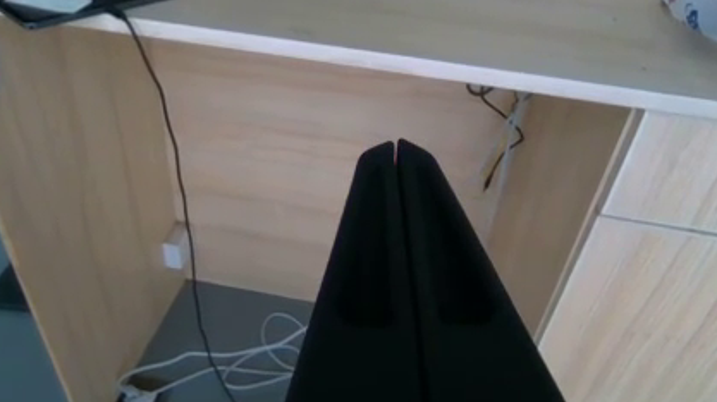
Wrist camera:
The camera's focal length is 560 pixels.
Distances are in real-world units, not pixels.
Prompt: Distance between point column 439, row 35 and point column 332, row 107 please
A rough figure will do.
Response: 56 cm

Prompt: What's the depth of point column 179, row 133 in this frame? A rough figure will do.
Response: 121 cm

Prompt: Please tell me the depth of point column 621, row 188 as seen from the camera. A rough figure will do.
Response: 58 cm

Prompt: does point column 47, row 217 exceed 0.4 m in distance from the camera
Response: Yes

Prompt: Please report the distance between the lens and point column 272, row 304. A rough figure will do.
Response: 145 cm

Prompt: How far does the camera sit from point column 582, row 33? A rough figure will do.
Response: 61 cm

